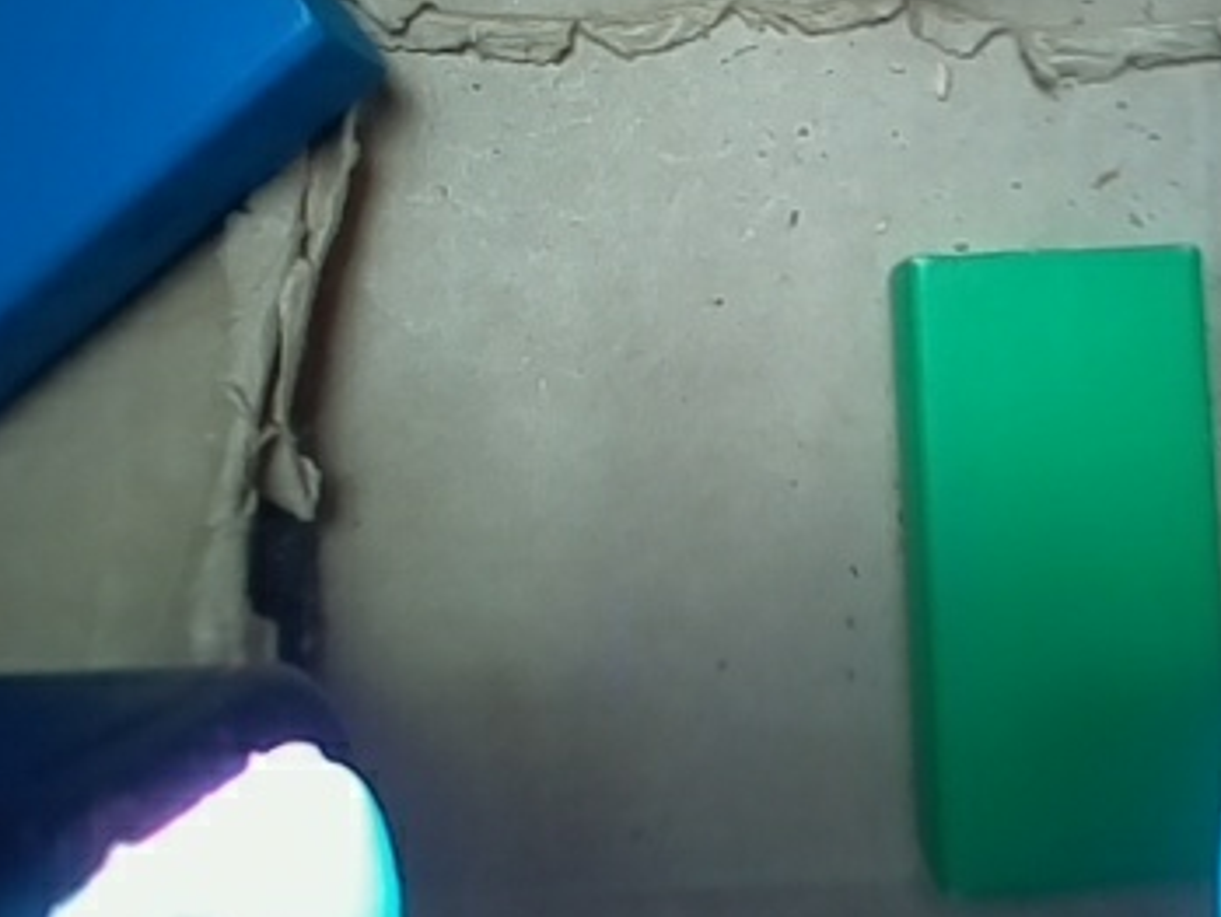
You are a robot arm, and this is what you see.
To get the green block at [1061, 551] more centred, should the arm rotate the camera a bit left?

no

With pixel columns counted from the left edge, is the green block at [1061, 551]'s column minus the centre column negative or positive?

positive

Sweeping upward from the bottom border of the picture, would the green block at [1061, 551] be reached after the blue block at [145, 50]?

no

